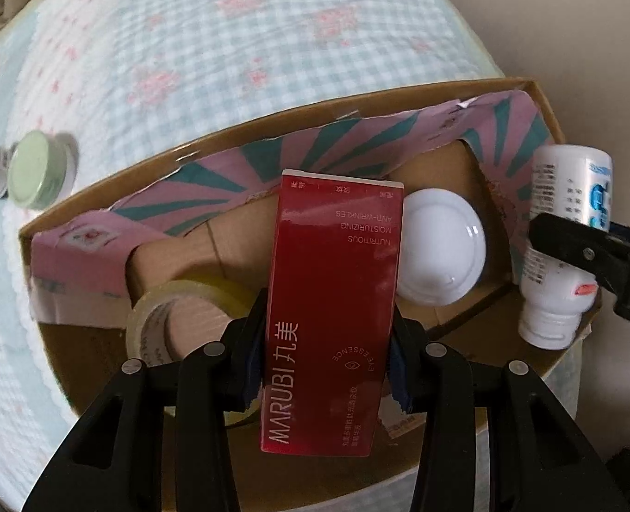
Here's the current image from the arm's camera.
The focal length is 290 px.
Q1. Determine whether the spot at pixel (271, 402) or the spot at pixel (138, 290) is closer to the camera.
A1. The spot at pixel (271, 402) is closer.

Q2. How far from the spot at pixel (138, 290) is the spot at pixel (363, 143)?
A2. They're about 0.183 m apart.

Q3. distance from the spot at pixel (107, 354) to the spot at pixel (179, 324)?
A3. It's about 0.065 m.

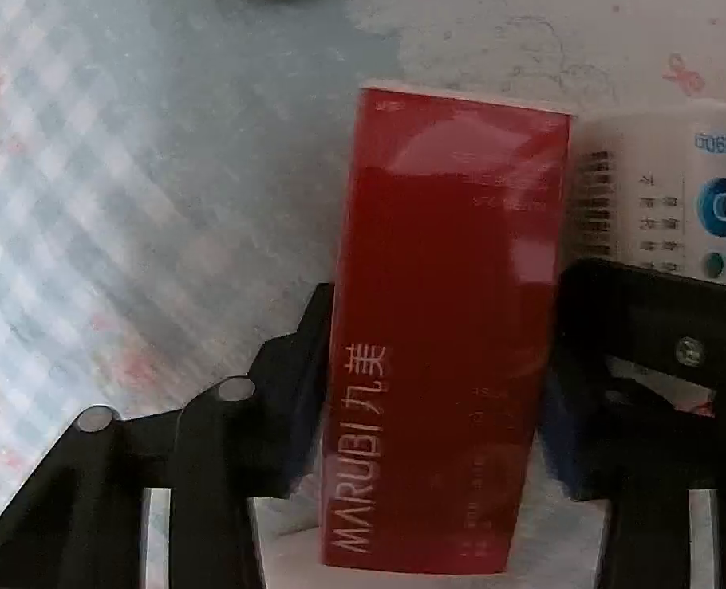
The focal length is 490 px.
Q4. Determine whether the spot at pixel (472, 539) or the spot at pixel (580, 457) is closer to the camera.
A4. The spot at pixel (580, 457) is closer.

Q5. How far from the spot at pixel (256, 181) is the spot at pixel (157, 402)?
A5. They're about 0.066 m apart.

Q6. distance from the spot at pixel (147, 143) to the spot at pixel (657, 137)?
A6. It's about 0.116 m.

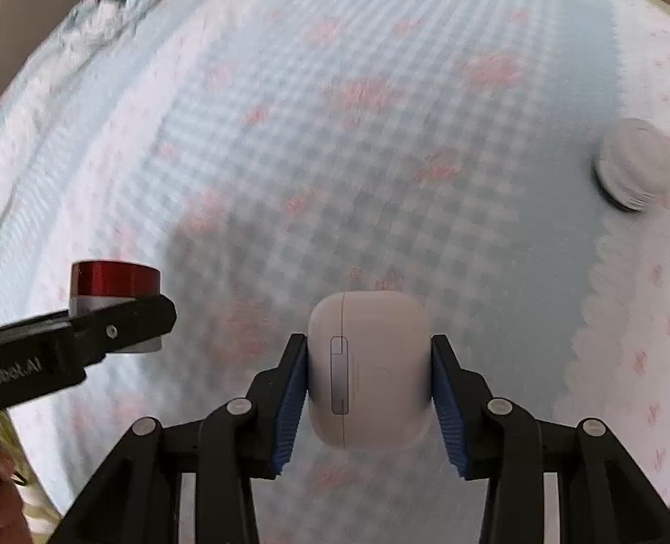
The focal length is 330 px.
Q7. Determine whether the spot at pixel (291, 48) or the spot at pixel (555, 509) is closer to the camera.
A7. The spot at pixel (555, 509) is closer.

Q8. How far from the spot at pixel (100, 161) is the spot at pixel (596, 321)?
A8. They're about 0.526 m apart.

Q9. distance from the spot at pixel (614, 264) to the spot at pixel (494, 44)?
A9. It's about 0.209 m.

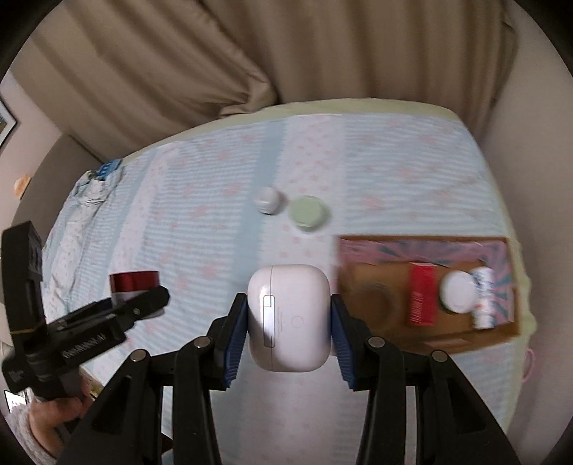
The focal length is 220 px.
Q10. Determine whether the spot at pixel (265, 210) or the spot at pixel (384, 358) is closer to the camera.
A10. The spot at pixel (384, 358) is closer.

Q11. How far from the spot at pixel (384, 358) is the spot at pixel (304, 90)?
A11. They're about 0.839 m apart.

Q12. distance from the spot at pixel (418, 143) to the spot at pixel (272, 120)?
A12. It's about 0.446 m.

